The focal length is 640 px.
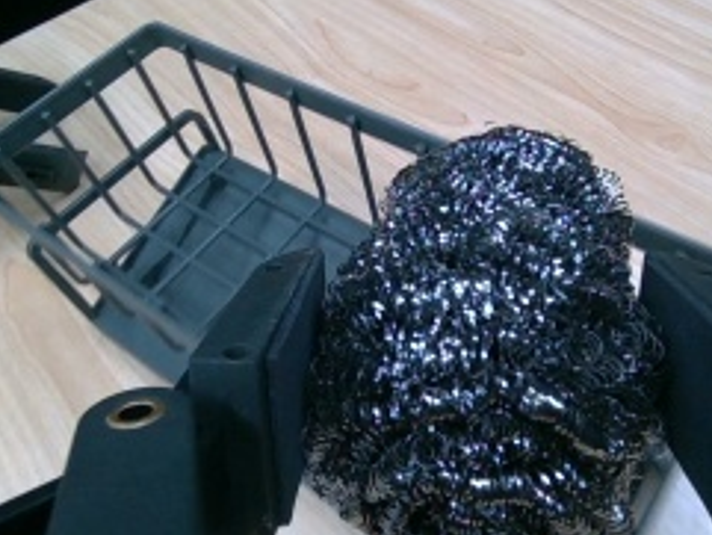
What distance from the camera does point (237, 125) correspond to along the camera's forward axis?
372 millimetres

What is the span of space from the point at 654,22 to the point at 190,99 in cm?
27.6

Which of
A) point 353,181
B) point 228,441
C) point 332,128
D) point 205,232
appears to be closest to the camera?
point 228,441

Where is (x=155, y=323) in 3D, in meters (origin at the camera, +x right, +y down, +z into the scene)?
(-0.053, 0.015, 0.178)

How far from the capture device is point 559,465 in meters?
0.078

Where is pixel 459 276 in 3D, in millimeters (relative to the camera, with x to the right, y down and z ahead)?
(15, 1, 88)

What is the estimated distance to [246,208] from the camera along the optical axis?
0.900ft

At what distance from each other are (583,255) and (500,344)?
1.9 centimetres

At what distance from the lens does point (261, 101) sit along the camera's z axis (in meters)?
0.382

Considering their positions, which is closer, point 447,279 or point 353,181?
point 447,279

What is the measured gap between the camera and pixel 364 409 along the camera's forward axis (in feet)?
0.280

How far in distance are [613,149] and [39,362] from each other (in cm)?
28.5

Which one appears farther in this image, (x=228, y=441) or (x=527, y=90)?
(x=527, y=90)

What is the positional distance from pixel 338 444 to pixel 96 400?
0.222m

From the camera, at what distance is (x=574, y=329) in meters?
0.083

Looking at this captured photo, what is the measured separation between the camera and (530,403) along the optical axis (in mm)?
77

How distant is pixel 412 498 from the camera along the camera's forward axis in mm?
80

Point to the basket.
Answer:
(146, 202)
